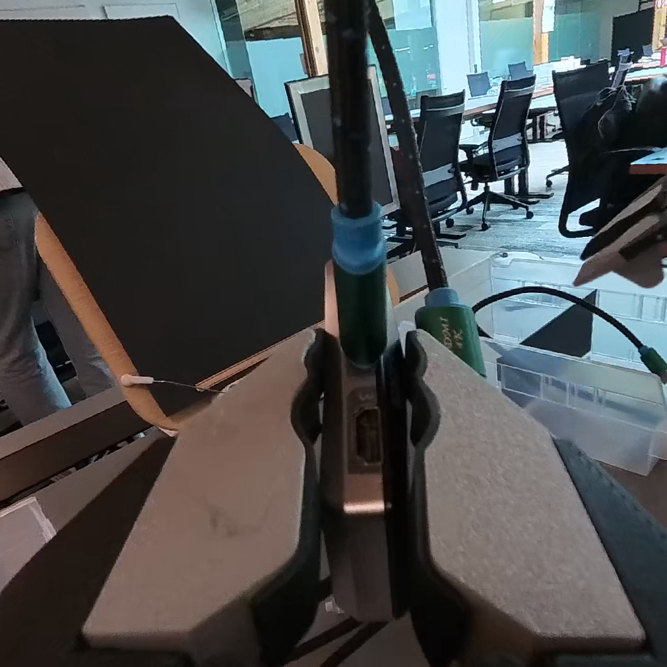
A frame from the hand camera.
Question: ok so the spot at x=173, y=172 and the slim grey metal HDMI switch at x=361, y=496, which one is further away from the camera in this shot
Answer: the spot at x=173, y=172

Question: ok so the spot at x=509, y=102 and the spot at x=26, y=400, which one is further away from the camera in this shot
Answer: the spot at x=509, y=102

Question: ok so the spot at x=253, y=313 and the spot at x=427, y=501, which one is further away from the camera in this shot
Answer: the spot at x=253, y=313

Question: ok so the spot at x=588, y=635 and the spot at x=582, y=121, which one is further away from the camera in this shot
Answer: the spot at x=582, y=121

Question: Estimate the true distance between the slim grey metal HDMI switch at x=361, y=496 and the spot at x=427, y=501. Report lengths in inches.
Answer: around 0.8 in

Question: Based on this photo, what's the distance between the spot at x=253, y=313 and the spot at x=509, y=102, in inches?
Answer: around 153.0 in

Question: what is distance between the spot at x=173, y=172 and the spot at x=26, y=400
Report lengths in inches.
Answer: around 55.1 in

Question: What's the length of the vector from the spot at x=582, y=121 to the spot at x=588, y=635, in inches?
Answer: around 96.6 in

